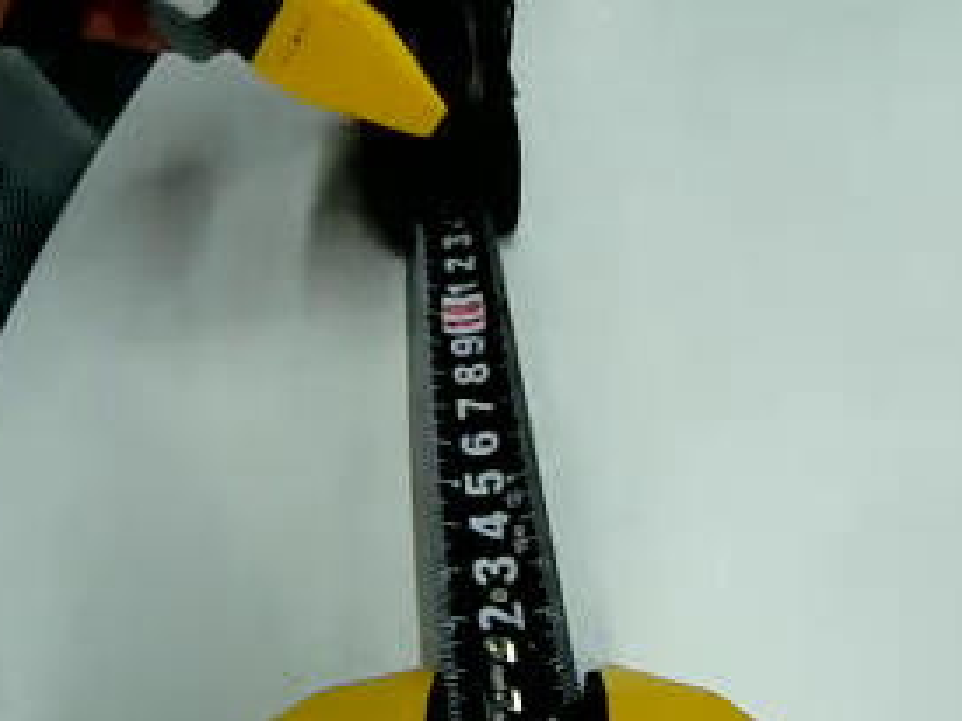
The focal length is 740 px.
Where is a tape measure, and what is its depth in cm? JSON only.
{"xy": [501, 656], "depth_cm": 11.2}
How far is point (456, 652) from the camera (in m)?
0.113
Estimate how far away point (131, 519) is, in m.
0.160
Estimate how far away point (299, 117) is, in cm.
28.8
